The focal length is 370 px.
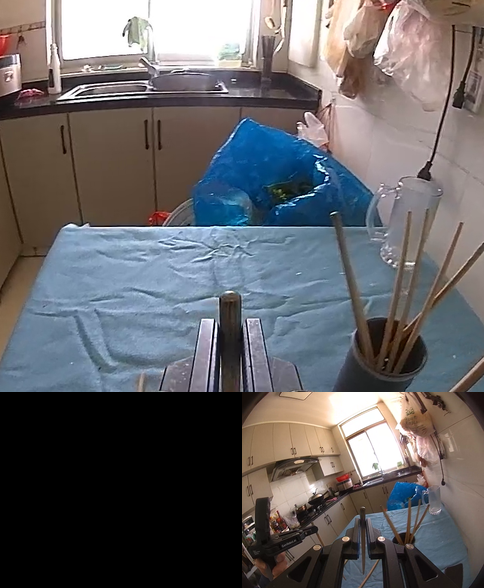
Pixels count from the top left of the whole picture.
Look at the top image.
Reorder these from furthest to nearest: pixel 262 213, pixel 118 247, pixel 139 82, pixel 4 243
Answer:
1. pixel 139 82
2. pixel 4 243
3. pixel 262 213
4. pixel 118 247

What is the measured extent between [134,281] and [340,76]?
0.898 metres

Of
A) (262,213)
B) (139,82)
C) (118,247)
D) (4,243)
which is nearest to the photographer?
(118,247)

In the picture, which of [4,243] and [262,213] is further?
[4,243]

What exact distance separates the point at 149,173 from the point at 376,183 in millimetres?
967

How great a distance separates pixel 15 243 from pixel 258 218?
134.8cm

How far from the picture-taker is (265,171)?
0.949m

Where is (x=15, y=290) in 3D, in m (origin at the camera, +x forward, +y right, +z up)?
(1.445, -1.068, -0.424)

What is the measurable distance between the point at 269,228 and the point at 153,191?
1.036 metres

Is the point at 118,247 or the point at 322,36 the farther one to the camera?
the point at 322,36

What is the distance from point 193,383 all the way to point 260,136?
84.8 cm

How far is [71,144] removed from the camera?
146.5 centimetres

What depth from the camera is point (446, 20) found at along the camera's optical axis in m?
0.579

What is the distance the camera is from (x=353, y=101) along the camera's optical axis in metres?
1.225

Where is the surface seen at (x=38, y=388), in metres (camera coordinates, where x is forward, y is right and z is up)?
(0.327, -0.233, -0.214)

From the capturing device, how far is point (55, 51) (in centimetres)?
165.0

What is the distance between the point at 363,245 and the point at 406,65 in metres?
0.420

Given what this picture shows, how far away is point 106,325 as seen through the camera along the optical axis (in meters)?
0.436

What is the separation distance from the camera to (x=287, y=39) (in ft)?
5.918

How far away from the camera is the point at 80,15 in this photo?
179.2 cm

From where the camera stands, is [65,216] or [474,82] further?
[65,216]

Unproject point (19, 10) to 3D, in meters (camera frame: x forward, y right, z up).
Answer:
(1.587, -1.218, 1.085)

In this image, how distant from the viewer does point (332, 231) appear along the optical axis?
70.3 cm
